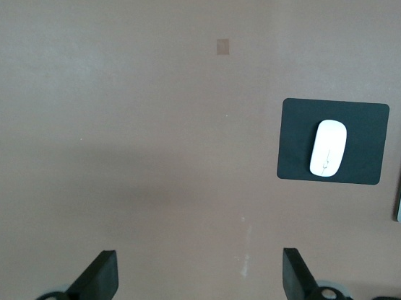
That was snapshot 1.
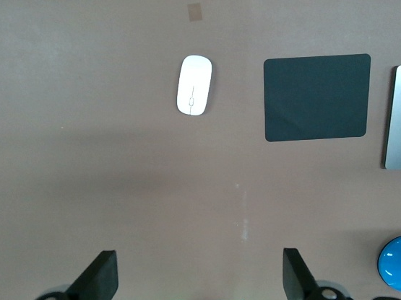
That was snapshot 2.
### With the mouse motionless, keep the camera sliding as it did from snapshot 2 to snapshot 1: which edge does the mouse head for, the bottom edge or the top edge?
The bottom edge.

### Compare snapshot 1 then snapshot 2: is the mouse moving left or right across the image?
Left.

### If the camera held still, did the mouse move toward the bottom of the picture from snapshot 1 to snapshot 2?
No.

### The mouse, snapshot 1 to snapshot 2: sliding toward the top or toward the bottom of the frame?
Toward the top.

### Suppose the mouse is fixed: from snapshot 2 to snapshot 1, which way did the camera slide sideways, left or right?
Left.

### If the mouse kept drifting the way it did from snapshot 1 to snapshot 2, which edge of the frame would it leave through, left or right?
Left.

